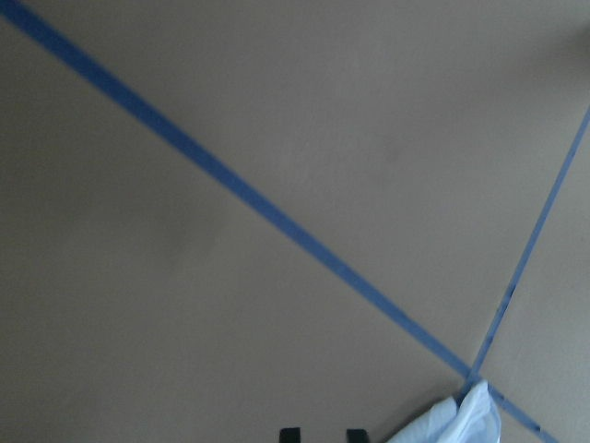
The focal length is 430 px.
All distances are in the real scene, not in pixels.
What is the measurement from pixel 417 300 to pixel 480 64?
184mm

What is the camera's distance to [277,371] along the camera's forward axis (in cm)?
24.9

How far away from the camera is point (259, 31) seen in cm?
22.9

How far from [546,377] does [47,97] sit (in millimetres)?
446

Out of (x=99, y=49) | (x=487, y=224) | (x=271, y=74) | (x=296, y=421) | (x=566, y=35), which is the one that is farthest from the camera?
(x=566, y=35)

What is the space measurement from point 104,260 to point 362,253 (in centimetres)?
15.2

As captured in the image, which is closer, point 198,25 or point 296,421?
point 198,25

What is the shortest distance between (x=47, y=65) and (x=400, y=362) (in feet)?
0.885

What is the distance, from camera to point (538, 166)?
373mm

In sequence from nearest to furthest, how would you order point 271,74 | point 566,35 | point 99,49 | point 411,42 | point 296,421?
point 99,49
point 271,74
point 296,421
point 411,42
point 566,35

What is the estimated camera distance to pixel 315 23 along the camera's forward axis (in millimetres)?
247

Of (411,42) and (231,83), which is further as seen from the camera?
(411,42)

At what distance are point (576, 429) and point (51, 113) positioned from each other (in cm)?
53.0

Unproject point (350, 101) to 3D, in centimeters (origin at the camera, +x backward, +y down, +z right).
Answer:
(-26.3, -7.5, 3.4)

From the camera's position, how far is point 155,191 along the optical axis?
8.12 inches

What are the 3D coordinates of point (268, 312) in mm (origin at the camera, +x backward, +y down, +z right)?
(-243, 50, -15)

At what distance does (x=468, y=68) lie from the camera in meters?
0.318

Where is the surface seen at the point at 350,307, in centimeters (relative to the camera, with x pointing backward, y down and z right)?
(-27.3, 5.3, 3.5)

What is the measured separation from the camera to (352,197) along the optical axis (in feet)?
0.881

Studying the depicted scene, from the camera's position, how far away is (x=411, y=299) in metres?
0.299

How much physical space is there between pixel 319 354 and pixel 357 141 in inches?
5.27

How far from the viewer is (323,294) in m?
0.261
